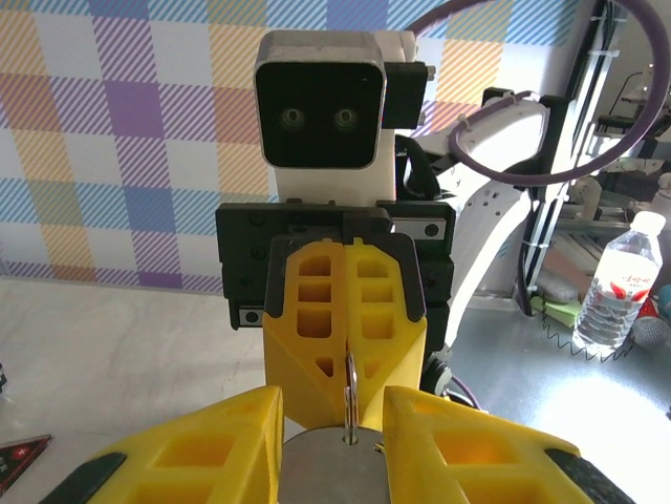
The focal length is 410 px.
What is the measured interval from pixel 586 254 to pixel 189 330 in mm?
891

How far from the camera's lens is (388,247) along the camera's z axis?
14.7 centimetres

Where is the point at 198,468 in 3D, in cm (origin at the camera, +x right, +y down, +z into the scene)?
(-1.9, 3.2, 6.1)

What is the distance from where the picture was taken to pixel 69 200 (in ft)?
2.465

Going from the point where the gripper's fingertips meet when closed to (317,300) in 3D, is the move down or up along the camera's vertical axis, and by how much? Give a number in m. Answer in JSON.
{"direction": "up", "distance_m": 0.020}

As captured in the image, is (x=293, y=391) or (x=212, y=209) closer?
(x=293, y=391)

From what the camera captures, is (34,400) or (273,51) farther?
(34,400)

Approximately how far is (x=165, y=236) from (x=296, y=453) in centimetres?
74.2

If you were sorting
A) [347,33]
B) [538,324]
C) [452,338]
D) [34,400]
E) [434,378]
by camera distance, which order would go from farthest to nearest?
[538,324], [34,400], [452,338], [434,378], [347,33]

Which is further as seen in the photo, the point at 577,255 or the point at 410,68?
the point at 577,255

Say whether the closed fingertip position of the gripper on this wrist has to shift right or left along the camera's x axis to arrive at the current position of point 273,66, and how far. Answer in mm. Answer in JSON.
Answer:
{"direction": "left", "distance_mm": 18}

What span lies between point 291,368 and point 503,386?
1.809 feet

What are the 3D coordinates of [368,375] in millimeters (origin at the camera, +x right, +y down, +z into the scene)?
(11, 34, 113)

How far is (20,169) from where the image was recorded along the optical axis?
727mm

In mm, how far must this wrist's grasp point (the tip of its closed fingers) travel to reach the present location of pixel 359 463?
21

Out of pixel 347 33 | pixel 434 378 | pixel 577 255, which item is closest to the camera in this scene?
pixel 347 33

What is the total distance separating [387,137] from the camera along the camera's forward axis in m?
0.162

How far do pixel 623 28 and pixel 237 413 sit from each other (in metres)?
0.721

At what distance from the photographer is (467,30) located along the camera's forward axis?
0.597m

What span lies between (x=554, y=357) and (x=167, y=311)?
0.624 m

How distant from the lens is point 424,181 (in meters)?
0.279

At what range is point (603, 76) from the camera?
58.2cm

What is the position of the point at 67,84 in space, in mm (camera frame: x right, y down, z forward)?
(-422, -272, 656)

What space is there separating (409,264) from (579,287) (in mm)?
744

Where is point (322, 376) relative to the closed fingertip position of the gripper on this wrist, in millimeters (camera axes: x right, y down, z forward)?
(-3, -2, 18)

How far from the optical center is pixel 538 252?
2.345 ft

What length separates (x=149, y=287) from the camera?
0.830 meters
